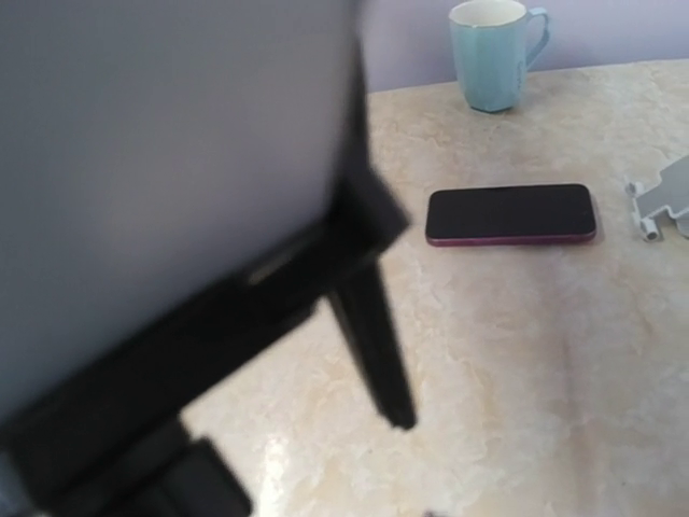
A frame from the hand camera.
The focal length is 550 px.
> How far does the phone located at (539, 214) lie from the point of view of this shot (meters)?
0.46m.
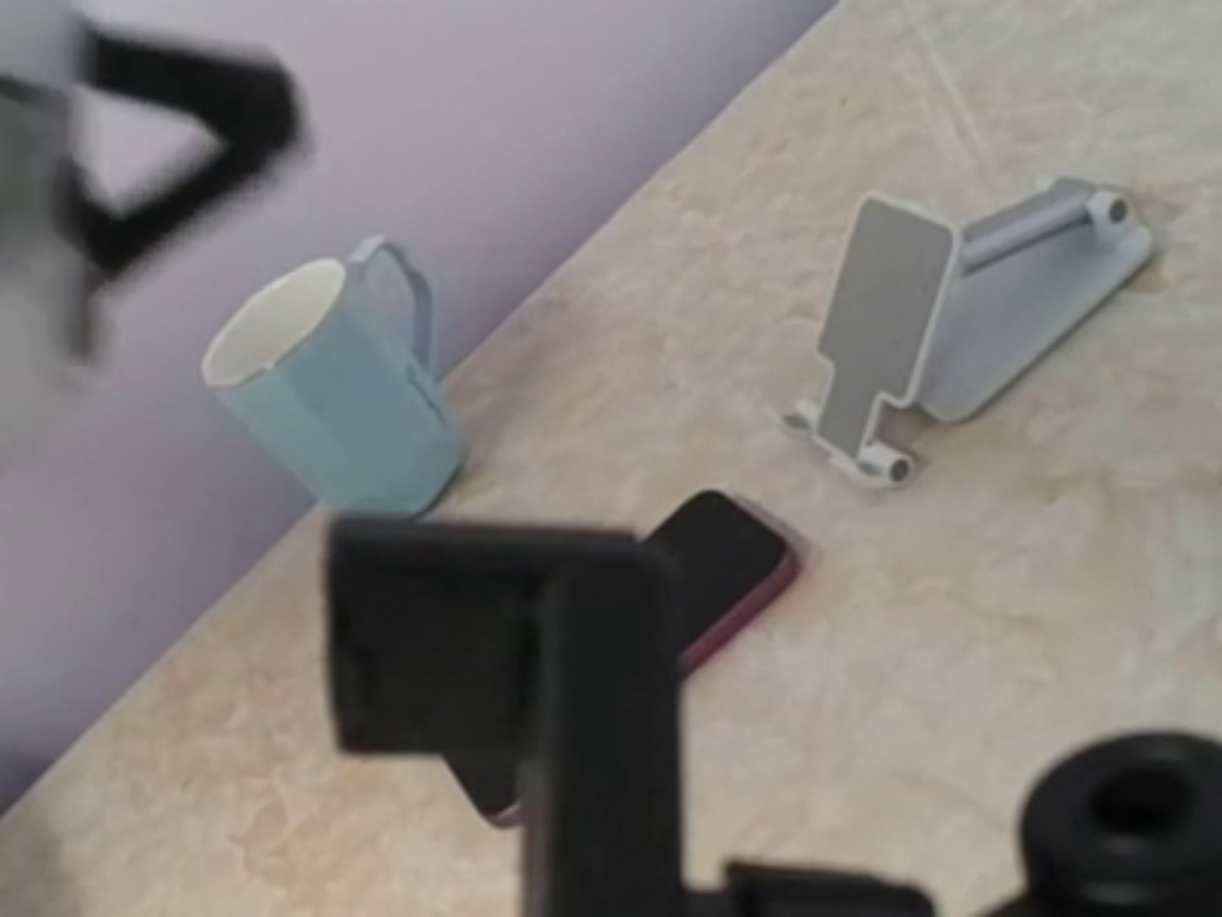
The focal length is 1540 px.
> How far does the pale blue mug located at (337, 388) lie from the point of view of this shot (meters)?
0.67m.
